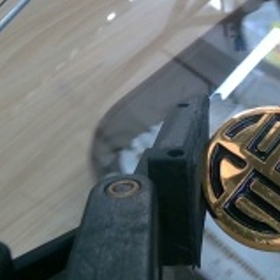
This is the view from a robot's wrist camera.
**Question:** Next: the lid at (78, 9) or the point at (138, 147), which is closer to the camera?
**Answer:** the point at (138, 147)

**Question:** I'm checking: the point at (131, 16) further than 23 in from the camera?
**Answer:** no

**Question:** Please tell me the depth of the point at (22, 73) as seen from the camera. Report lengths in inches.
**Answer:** 12.9 in

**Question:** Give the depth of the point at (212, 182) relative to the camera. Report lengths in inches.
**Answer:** 3.5 in

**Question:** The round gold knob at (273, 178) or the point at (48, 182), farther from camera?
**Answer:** the point at (48, 182)

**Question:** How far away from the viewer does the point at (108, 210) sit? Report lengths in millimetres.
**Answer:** 69 mm

